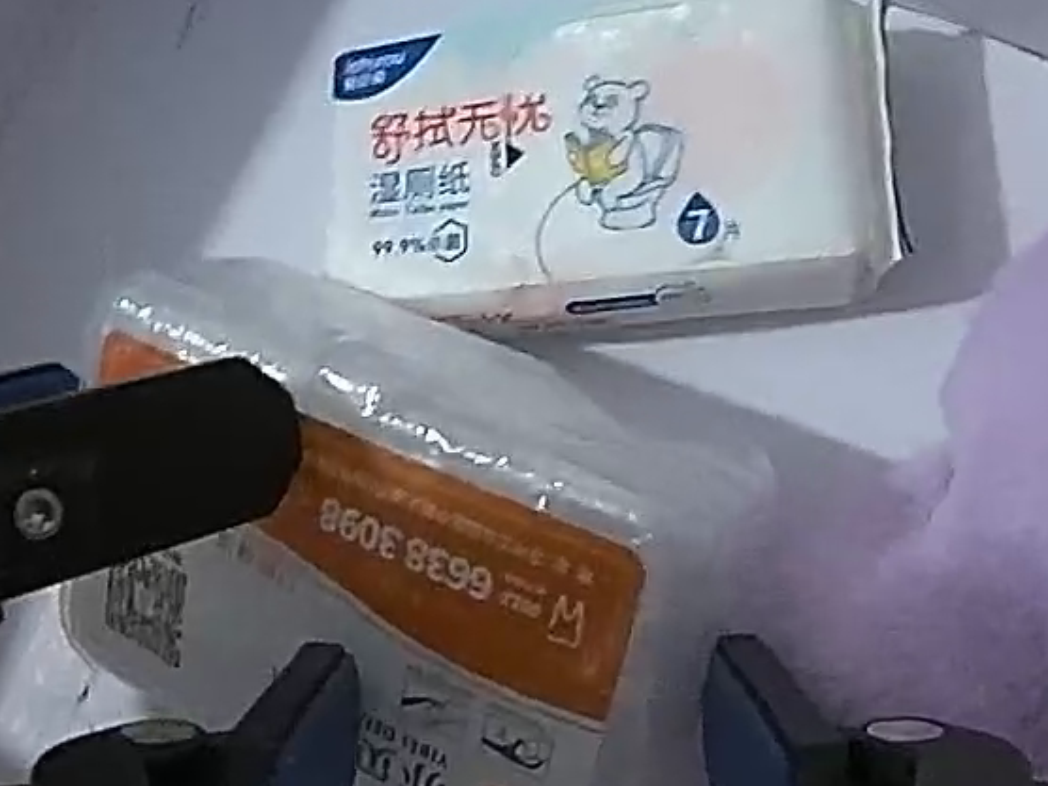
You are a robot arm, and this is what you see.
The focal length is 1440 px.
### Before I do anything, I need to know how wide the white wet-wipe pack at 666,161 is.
0.042m

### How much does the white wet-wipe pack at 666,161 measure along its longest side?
0.076m

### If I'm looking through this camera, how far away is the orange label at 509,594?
0.138m

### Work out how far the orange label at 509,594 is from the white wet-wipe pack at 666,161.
0.066m

